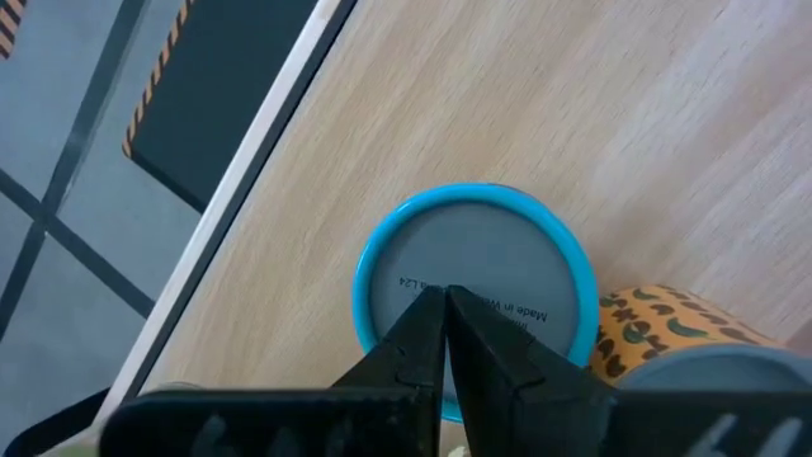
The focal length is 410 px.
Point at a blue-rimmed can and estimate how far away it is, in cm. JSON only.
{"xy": [472, 235], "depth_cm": 9.7}
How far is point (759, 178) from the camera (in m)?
0.130
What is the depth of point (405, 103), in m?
0.154
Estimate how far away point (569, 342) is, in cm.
9.3
